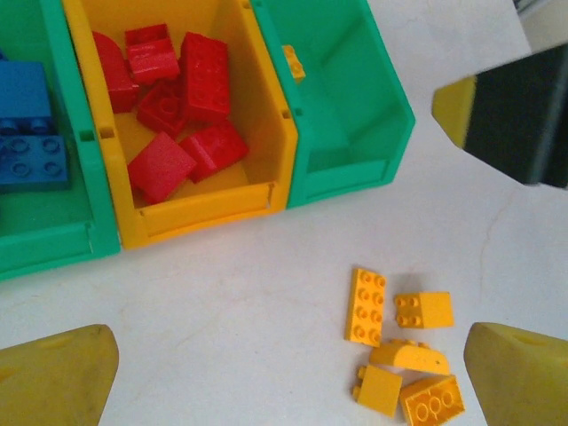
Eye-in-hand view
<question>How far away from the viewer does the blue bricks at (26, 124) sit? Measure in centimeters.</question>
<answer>Somewhere near 21 centimeters.</answer>
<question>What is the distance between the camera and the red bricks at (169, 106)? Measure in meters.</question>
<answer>About 0.26 meters.</answer>
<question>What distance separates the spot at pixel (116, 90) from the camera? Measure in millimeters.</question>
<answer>About 236 millimeters.</answer>
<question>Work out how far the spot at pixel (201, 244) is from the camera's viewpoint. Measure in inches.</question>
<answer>Looks like 11 inches.</answer>
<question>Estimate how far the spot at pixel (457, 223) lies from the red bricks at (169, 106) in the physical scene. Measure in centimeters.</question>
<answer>About 33 centimeters.</answer>
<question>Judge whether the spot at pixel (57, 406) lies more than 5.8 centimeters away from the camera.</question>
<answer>Yes.</answer>
